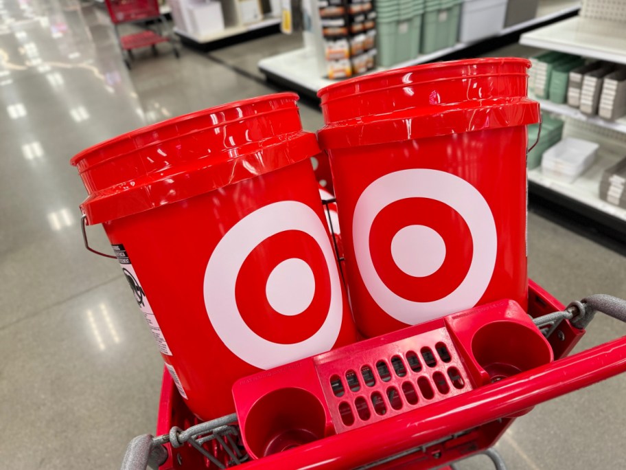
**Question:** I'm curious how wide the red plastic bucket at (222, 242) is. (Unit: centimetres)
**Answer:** 30.6 cm

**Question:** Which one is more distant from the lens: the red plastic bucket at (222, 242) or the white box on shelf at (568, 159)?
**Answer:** the white box on shelf

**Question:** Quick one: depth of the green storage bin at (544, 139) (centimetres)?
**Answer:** 211.3 cm

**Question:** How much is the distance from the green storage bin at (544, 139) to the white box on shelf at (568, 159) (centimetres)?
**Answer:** 11.9 cm

